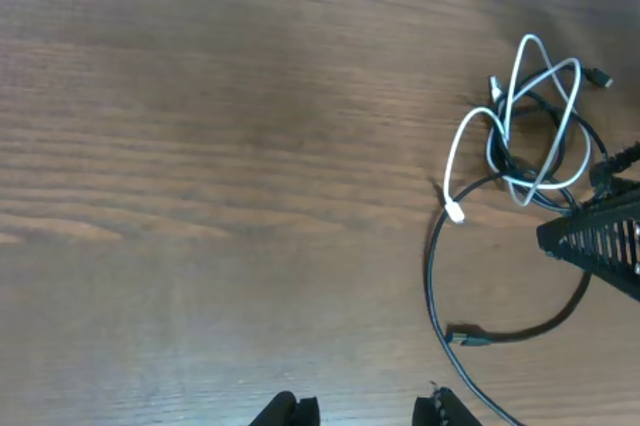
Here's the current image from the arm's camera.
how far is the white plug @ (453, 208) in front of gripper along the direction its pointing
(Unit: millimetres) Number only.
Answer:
285
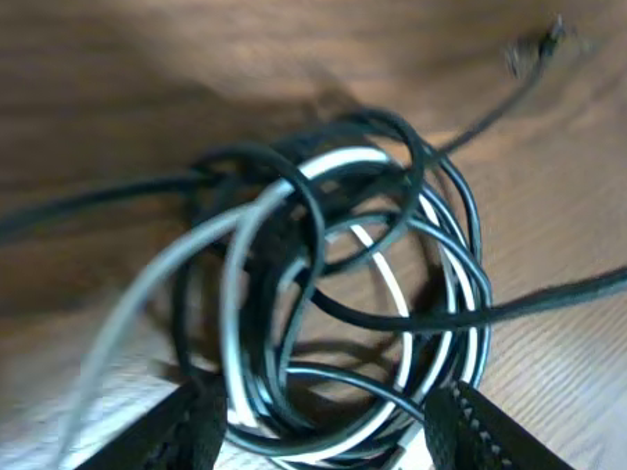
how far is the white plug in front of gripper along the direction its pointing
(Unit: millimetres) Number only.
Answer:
41
